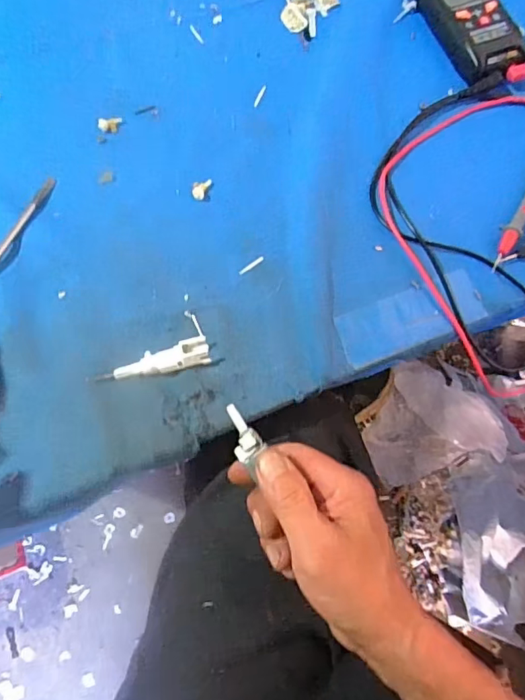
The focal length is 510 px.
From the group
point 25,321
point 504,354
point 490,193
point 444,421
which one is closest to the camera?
point 25,321

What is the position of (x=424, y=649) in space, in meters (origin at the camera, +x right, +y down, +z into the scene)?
(0.088, 0.162, 0.279)

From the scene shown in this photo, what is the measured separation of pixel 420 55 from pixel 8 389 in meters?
0.438

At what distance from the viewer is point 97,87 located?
1.382 ft

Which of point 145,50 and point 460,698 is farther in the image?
point 145,50

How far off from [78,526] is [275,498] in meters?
0.758

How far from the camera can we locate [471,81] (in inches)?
16.77

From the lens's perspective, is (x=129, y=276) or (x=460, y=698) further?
(x=129, y=276)

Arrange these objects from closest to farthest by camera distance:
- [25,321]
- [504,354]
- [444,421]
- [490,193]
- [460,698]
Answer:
[460,698], [25,321], [490,193], [444,421], [504,354]

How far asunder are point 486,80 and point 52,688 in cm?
106.5

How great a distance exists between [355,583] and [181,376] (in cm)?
17.1

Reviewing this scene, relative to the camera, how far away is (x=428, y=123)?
0.421 m

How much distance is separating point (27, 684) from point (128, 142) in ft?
2.987

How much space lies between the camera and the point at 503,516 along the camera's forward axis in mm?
845

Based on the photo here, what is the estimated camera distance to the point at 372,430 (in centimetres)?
96.3

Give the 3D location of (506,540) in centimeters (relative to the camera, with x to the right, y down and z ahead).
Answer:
(40.0, 31.2, 83.6)

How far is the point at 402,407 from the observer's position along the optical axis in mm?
947

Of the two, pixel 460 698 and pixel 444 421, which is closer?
pixel 460 698

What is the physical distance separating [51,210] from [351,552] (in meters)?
0.326

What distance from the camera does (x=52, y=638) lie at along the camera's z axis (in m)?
0.891

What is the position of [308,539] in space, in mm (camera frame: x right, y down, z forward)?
(26, 107, 288)

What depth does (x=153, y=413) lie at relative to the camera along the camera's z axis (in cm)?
35.0

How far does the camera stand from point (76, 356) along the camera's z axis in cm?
36.1
